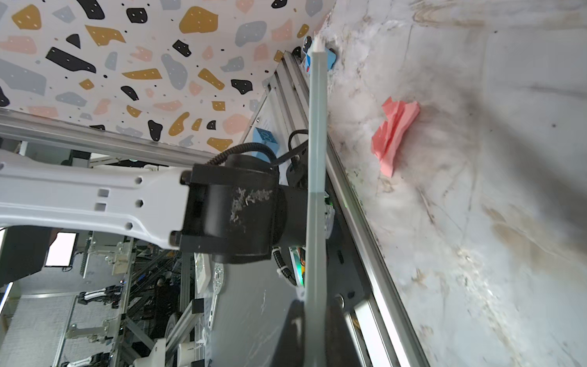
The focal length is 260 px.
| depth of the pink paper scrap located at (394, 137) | 9.1 in |
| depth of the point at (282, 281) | 14.9 in |
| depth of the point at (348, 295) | 10.4 in |
